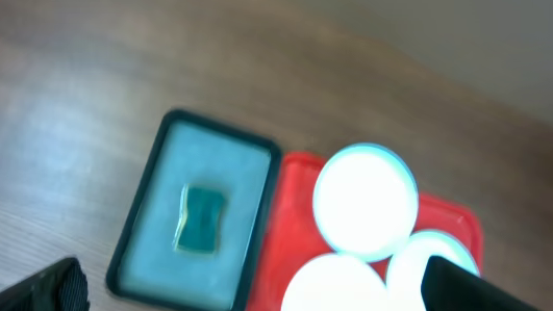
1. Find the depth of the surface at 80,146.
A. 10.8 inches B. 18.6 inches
B
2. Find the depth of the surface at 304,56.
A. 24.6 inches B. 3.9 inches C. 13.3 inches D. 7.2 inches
A
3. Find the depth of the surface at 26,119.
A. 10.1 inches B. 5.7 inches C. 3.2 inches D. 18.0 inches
D
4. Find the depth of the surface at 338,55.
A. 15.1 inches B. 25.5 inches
B
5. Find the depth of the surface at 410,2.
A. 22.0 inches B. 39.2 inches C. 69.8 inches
A
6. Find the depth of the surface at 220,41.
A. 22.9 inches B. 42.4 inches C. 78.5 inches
A
